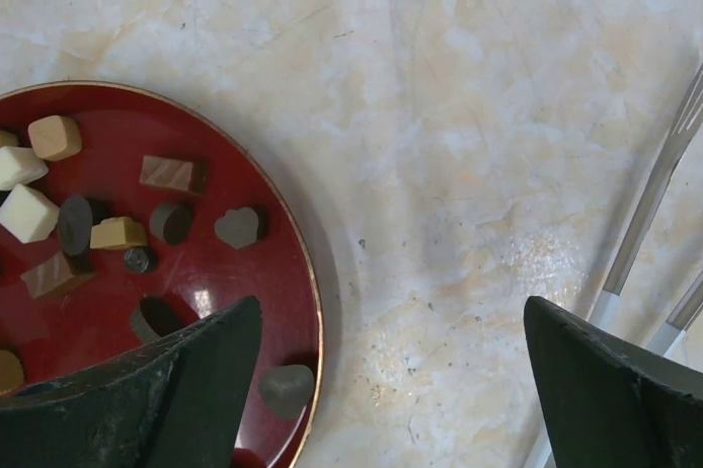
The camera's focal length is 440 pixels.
The chocolate seen at (x=62, y=273) — depth? A rough figure will do.
Answer:
About 0.27 meters.
Roughly how long would you say the chocolate seen at (x=62, y=273) is? A rough figure will do.
Answer:
It's about 0.04 meters long.
What is the direct line distance between the chocolate seen at (x=62, y=273) and the red plate seen at (x=65, y=333)? A rough figure will do.
Answer:
The distance is about 0.05 meters.
0.04 meters: is the chocolate seen at (x=62, y=273) wider than that?
Answer:
No
Could you estimate how far the brown block seen at (x=119, y=233) is from the camera? A rough figure will do.
Answer:
It's about 0.26 meters away.
